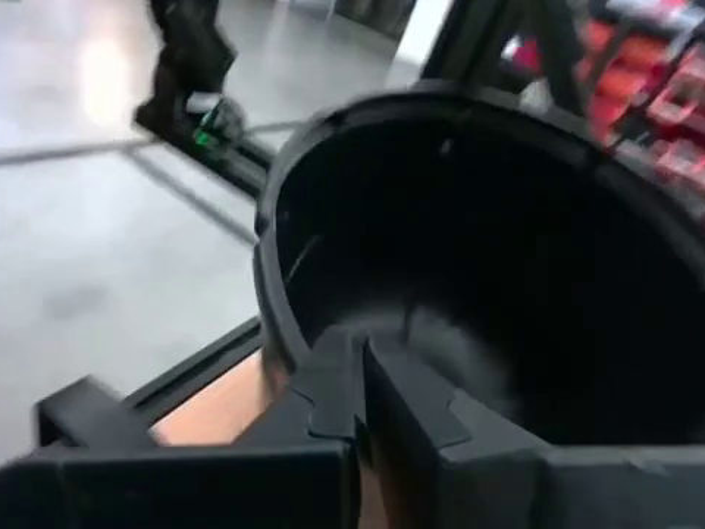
Question: Find the depth of the spot at pixel <178, 37>. [m]
Answer: 0.39

Question: Is distance camera to the spot at pixel <2, 228> smaller than 3 metres?
Answer: Yep.

Question: How far off is the spot at pixel <207, 232> from whoever took this picture, in m?
Answer: 1.78

Question: Compare the spot at pixel <87, 199> with the spot at pixel <199, 401>: which one is closer to the camera?
Answer: spot at pixel <199, 401>

